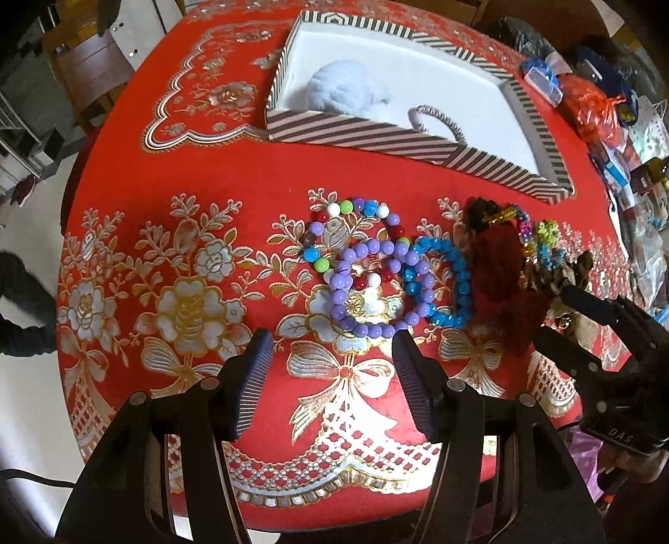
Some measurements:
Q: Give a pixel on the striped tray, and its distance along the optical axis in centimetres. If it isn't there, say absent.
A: [376, 139], 16.9 centimetres
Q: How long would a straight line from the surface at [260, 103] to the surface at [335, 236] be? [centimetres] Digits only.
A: 14.2
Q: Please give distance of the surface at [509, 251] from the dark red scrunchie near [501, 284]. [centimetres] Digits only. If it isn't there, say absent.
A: 2.6
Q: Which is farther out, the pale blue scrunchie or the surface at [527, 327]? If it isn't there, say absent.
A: surface at [527, 327]
